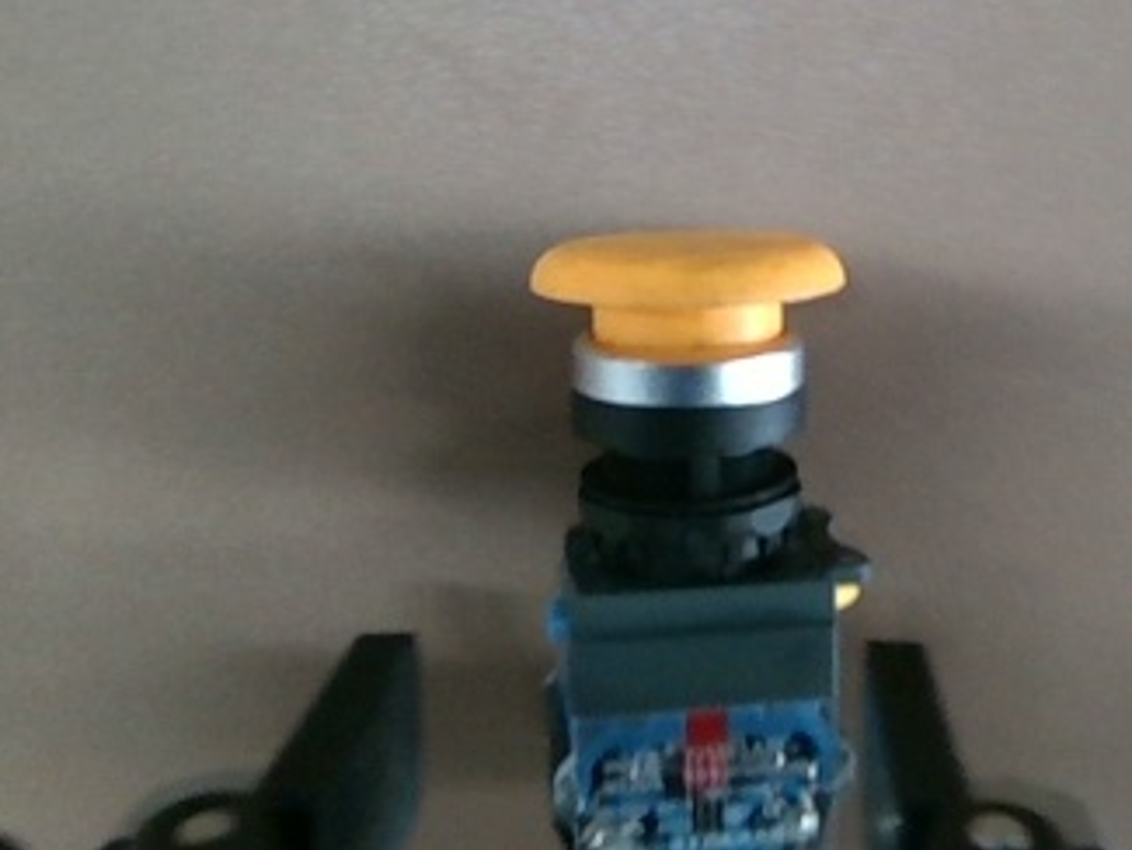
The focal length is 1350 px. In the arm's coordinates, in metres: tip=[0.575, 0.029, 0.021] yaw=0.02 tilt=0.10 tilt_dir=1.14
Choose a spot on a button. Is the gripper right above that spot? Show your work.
Button: at (687, 552)
Where the gripper would land: (647, 715)
Offset right in the picture: about 0.005 m
Offset up in the picture: about 0.021 m
Picture right, in the arm's axes = (cos(yaw), sin(yaw)) = (cos(0.02), sin(0.02)) = (1.000, 0.020)
Picture up, in the arm's axes = (-sin(yaw), cos(yaw)) = (-0.020, 1.000)
Move = offset right * picture right + offset up * picture up = 0.005 * (1.000, 0.020) + 0.021 * (-0.020, 1.000) = (0.005, 0.021) m
Goal = tip + move = (0.575, 0.029) + (0.005, 0.021) = (0.580, 0.050) m
Distance to move = sqrt(0.005^2 + 0.021^2) = 0.022 m
Lined up (within 0.02 m)? 0.022 >= 0.02, so no
